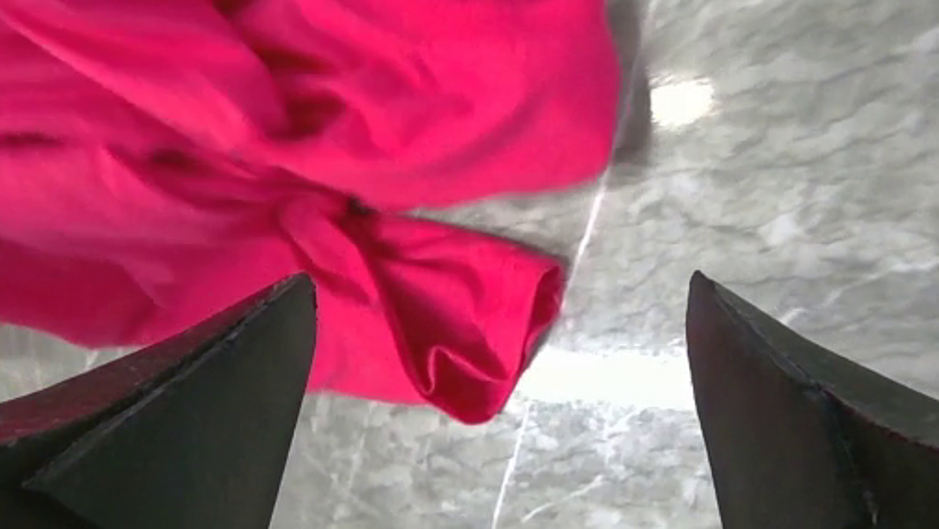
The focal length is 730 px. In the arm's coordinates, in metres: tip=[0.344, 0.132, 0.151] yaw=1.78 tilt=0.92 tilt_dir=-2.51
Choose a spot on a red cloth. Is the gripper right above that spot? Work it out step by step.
Red cloth: at (182, 63)
Where the gripper would land: (688, 232)
Offset right in the image ~ -0.146 m
Offset up in the image ~ 0.060 m
Image right, in the arm's axes = (cos(yaw), sin(yaw)) = (cos(1.78), sin(1.78)) = (-0.208, 0.978)
Image up, in the arm's axes = (-sin(yaw), cos(yaw)) = (-0.978, -0.208)
Move = offset right * image right + offset up * image up = -0.146 * (-0.208, 0.978) + 0.060 * (-0.978, -0.208) = (-0.028, -0.155) m
Goal = tip + move = (0.344, 0.132) + (-0.028, -0.155) = (0.316, -0.023) m
Length of the move = sqrt((-0.028)**2 + (-0.155)**2) = 0.158 m
Lined up (within 0.02 m)? 0.158 >= 0.02, so no
